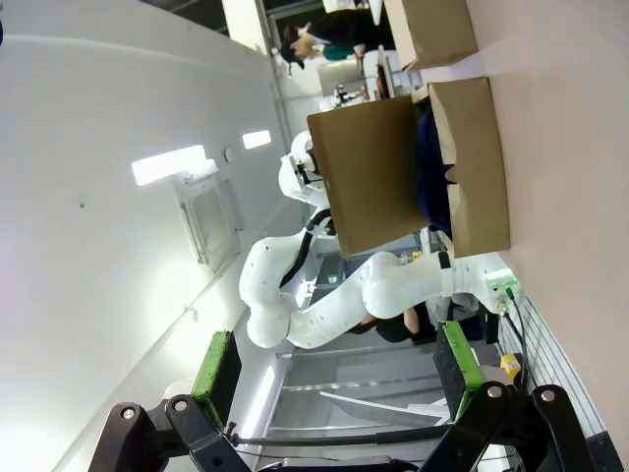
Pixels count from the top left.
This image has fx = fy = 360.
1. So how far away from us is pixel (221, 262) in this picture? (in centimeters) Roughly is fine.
319 centimeters
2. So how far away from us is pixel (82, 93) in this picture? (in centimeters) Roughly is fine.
166 centimeters
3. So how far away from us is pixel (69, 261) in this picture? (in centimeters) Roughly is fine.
156 centimeters
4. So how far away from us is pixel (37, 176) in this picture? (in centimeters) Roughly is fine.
138 centimeters
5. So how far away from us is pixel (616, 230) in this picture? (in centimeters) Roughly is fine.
19 centimeters
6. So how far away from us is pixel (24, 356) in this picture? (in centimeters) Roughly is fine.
119 centimeters
